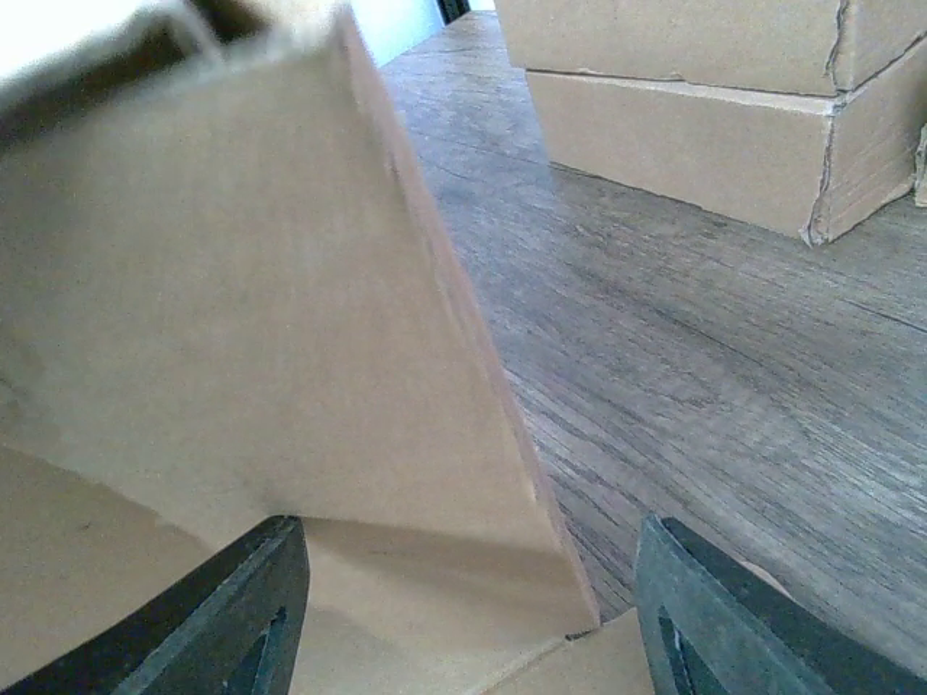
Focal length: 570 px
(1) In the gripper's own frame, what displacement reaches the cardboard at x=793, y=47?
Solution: right 11.7 cm, up 8.4 cm, forward 16.0 cm
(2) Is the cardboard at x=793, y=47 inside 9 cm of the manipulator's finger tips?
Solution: no
